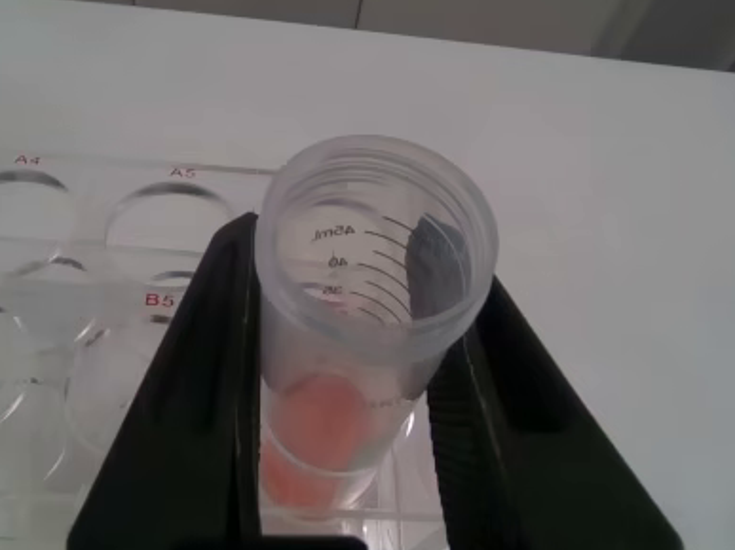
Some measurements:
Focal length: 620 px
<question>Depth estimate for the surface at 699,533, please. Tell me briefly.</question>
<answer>It's roughly 0.187 metres from the lens.</answer>
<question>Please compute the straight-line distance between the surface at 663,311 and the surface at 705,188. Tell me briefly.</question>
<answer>0.072 metres or so.</answer>
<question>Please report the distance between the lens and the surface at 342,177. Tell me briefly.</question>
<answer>I'd say 0.104 metres.</answer>
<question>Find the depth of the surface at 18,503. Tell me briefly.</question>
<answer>The surface at 18,503 sits about 0.146 metres away.</answer>
